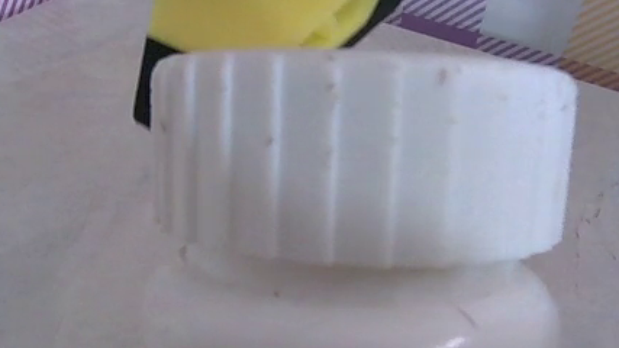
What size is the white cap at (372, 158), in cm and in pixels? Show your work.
Actual size ~ 3.9 cm
Edge pixels: (155, 149), (568, 167)
Size in the image = sqrt((568 - 155)**2 + (167 - 149)**2) = 413 px
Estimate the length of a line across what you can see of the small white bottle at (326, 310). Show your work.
Actual size ~ 4.1 cm
Edge pixels: (147, 304), (557, 318)
Size in the image = sqrt((557 - 147)**2 + (318 - 304)**2) = 410 px
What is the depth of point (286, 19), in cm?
12.6
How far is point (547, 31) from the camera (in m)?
0.571
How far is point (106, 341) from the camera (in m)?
0.287
